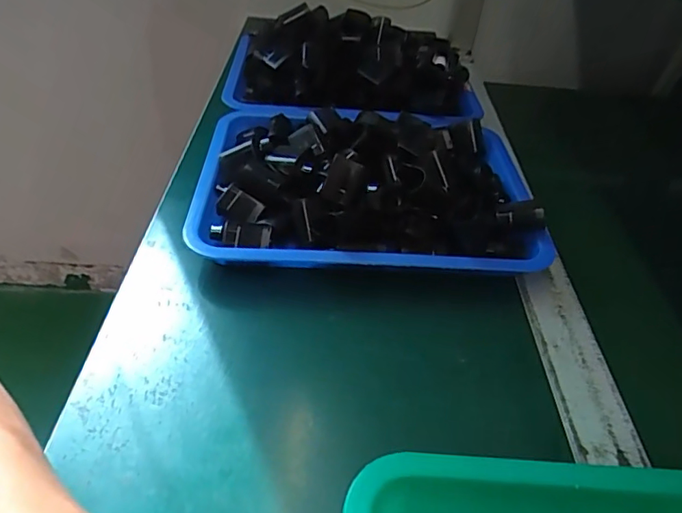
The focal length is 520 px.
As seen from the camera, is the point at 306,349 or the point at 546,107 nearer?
the point at 306,349

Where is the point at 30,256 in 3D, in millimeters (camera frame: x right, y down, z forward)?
(-817, 1, 1367)

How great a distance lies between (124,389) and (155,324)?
0.199 ft

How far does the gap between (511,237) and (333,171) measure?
17.5cm

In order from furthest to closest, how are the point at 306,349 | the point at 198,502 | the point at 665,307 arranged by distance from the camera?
the point at 665,307 > the point at 306,349 > the point at 198,502

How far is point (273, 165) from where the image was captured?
20.32 inches

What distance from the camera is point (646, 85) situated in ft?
3.21

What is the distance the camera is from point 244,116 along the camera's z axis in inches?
23.96

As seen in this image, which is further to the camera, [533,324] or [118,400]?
[533,324]

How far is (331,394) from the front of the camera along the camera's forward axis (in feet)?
1.25

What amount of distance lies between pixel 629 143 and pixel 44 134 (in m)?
1.26

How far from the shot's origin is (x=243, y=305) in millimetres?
437

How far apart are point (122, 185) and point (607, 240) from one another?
1.15 m

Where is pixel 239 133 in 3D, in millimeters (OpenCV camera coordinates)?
(-115, -139, 588)

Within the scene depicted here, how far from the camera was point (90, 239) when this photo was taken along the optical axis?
135.4 centimetres

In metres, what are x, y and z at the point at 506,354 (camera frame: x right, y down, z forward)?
(0.132, 0.079, 0.415)

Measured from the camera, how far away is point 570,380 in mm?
404

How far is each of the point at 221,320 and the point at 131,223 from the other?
3.333 ft

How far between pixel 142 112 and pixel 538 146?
2.779 ft

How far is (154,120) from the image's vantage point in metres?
1.13

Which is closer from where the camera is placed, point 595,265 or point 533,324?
point 533,324

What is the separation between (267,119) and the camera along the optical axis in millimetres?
607

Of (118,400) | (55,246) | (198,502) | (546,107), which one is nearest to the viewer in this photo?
(198,502)
